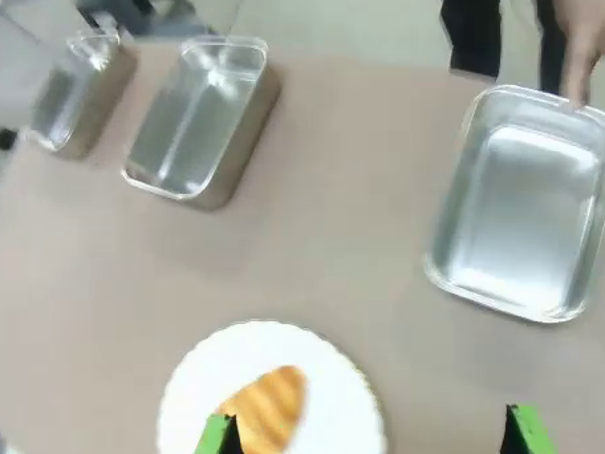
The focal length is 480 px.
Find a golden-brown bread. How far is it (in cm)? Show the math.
Location: (268, 405)
Edge pixels: (252, 382), (285, 447)
Size in pixels = sqrt((285 - 252)**2 + (447 - 382)**2) = 73 px
True size ~ 6.2 cm
Distance = focal length * true size / size in pixels = 480 * 6.2 / 73 = 40.8 cm
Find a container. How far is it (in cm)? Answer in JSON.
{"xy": [206, 118], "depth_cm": 50.9}
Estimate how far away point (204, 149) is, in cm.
49.9
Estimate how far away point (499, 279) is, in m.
0.394
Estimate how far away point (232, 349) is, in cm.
43.6
